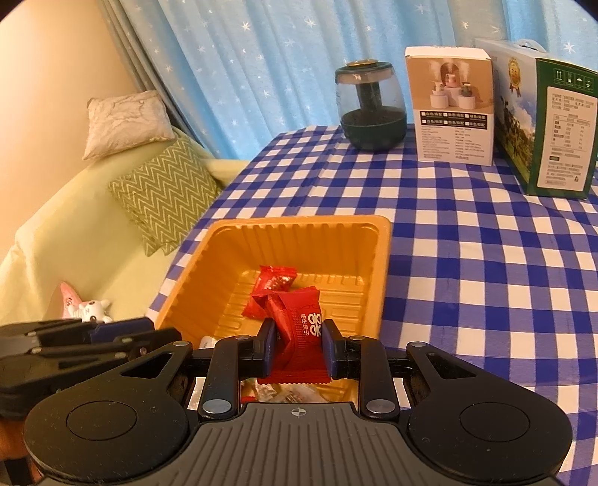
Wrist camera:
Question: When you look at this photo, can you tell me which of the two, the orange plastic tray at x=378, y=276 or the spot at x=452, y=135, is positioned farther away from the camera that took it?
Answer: the spot at x=452, y=135

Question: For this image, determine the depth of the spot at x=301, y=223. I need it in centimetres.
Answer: 29.5 centimetres

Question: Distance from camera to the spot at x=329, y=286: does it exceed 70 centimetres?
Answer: no

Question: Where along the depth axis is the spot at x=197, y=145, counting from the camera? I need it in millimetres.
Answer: 1239 millimetres

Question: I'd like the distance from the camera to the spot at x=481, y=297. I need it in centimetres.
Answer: 23.8 centimetres

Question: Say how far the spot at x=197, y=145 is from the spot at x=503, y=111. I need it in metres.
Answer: 1.280 metres

